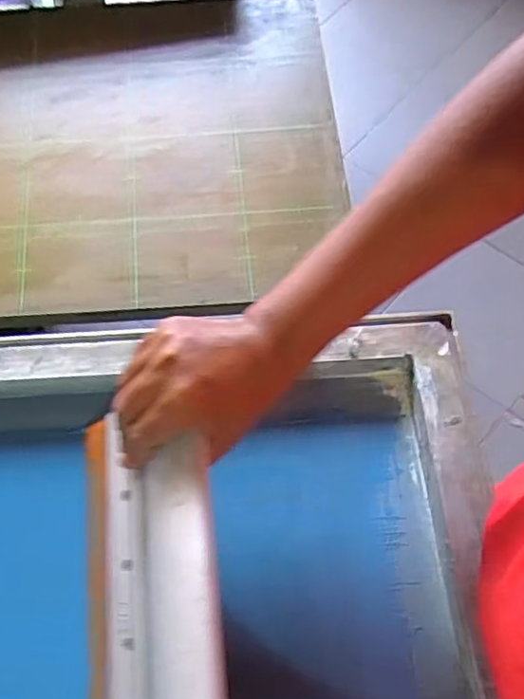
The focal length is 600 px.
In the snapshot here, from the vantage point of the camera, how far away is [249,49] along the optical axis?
713 mm

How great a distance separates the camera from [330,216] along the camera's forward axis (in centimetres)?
59.7

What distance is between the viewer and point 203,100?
681mm

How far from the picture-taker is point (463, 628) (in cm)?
40.6

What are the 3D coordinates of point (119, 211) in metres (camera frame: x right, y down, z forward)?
(-0.139, -0.124, 0.591)

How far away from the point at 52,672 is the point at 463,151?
43.0 centimetres

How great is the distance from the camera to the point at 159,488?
366mm

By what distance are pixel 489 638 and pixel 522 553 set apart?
0.202 feet

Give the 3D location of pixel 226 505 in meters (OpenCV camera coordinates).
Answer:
(-0.027, 0.118, 0.431)

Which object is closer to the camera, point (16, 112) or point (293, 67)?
point (16, 112)

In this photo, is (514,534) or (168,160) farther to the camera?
(168,160)

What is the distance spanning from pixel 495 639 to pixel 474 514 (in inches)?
3.85

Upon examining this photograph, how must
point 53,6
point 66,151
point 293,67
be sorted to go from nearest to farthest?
1. point 66,151
2. point 293,67
3. point 53,6

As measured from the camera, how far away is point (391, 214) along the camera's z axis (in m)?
0.392

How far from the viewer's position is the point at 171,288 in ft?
1.782

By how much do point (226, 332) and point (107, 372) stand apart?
12.4cm

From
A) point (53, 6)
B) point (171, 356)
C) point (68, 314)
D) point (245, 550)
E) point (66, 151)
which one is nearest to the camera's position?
point (171, 356)

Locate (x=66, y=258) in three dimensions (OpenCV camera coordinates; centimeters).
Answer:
(-18.0, -7.8, 55.3)

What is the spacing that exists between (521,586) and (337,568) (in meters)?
0.132

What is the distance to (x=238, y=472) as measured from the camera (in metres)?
0.444

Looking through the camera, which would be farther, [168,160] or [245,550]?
[168,160]

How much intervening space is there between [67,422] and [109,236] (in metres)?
0.193

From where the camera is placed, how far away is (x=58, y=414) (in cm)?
46.9
